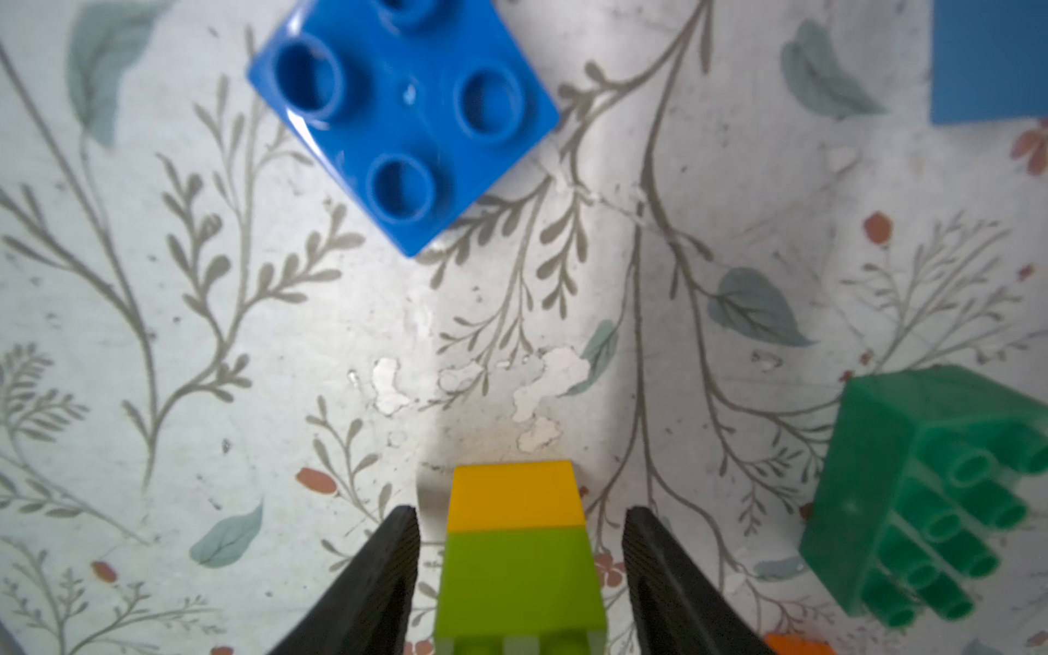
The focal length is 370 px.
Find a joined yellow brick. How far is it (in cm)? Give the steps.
Location: (516, 493)
Edge pixels: (450, 499), (580, 494)
Apparent size = √((580 - 450)² + (499 - 494)²) = 130 px
Real size ≈ 3.2 cm
Distance = focal length · real size / apparent size = 370 · 3.2 / 130 = 9.1 cm
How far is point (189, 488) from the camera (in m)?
0.10
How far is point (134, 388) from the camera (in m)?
0.09
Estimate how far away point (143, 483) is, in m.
0.10
